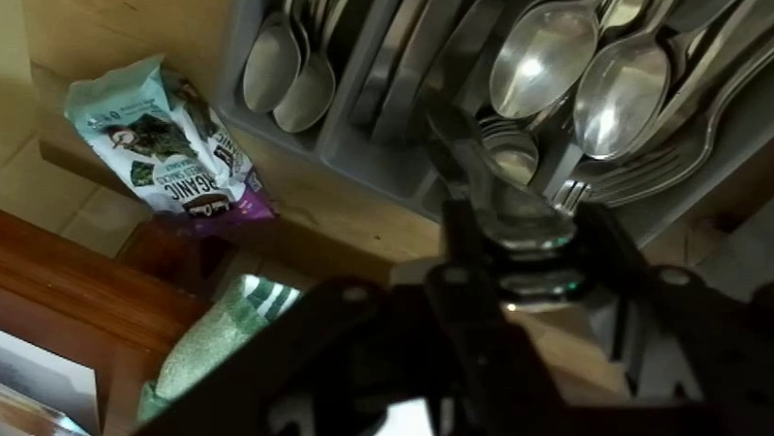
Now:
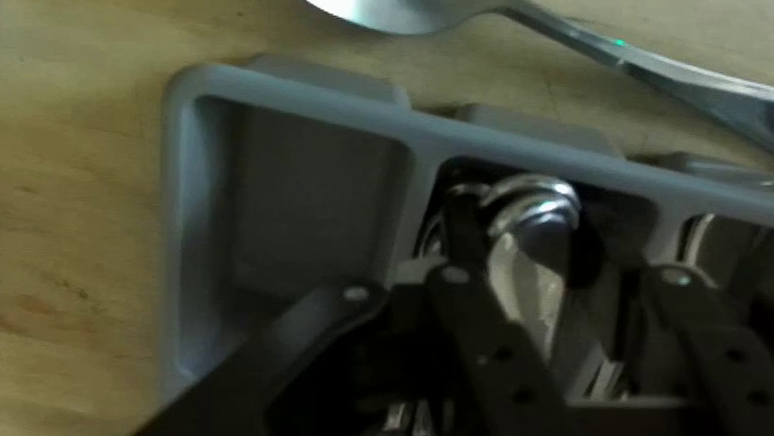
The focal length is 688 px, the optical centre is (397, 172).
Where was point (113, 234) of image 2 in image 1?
out of view
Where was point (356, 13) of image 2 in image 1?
out of view
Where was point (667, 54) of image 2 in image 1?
out of view
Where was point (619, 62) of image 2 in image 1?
out of view
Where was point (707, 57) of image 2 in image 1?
out of view
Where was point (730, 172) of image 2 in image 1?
out of view
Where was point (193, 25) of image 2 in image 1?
out of view
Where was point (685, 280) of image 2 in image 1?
on the gripper
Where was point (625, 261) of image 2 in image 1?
on the gripper
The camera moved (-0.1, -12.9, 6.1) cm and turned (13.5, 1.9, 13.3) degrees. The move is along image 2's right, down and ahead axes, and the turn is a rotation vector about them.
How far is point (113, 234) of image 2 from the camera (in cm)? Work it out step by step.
Same point in image 1: out of view, so can't triangulate
Depth by eye ≈ 26.2 cm
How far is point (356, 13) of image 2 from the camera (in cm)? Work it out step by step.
Same point in image 1: out of view, so can't triangulate
Depth by eye ≈ 18.9 cm
